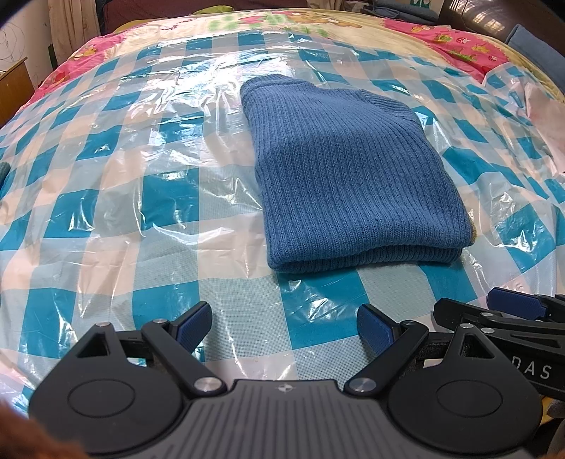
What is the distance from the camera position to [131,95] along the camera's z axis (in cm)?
31.1

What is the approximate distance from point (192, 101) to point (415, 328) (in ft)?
1.154

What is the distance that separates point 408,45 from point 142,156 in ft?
2.760

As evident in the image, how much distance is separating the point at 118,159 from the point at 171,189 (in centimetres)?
9.2

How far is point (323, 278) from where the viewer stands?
0.576ft

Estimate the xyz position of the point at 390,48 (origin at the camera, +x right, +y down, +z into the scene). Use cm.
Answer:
(29.4, -54.7, 54.0)

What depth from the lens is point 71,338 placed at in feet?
0.434

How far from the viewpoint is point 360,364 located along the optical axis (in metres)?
0.145

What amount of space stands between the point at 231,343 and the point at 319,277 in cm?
7.2

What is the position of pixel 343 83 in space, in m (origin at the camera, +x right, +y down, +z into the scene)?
(0.089, -0.246, 0.343)

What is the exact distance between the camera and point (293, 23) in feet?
1.953

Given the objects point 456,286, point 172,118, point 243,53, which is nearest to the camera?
point 456,286

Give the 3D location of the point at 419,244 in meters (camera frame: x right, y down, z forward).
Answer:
(0.095, 0.001, 0.170)

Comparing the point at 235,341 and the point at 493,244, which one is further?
the point at 493,244

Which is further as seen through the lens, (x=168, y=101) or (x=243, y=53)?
(x=243, y=53)

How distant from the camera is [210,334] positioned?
154mm

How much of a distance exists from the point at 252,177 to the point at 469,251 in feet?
0.679

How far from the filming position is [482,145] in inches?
11.80

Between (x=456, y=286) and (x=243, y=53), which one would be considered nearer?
(x=456, y=286)

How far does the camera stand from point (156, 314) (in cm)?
15.9

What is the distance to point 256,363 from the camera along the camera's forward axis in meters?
0.146

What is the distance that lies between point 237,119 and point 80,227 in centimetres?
20.4

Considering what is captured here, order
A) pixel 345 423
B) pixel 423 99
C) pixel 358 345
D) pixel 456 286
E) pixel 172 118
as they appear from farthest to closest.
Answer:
pixel 423 99, pixel 172 118, pixel 456 286, pixel 358 345, pixel 345 423
